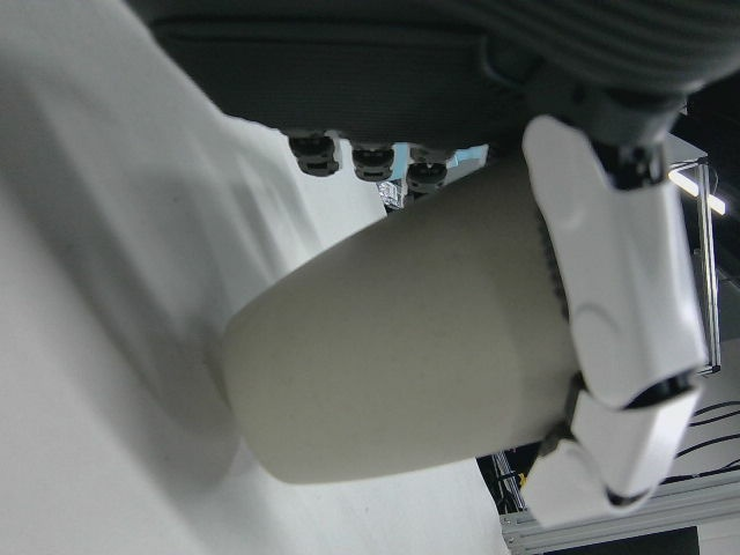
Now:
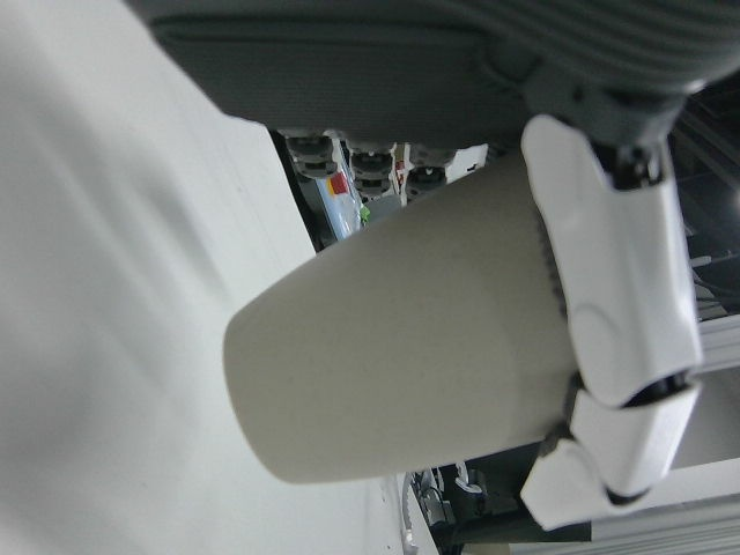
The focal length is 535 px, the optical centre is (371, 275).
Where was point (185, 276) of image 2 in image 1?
hidden
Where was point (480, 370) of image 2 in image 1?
moved
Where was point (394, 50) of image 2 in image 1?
on the gripper
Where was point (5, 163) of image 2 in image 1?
hidden
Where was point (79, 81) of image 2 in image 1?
hidden
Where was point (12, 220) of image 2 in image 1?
hidden
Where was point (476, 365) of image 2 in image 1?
moved
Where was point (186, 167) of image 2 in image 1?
hidden
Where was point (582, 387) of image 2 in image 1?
on the gripper
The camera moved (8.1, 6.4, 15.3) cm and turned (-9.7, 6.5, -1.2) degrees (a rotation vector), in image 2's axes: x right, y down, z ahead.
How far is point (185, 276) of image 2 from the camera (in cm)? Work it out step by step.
Same point in image 1: hidden, so can't triangulate
Estimated depth ≈ 27.3 cm
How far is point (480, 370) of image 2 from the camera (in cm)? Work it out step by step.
Same point in image 1: it moved, so can't triangulate
Estimated depth ≈ 10.7 cm
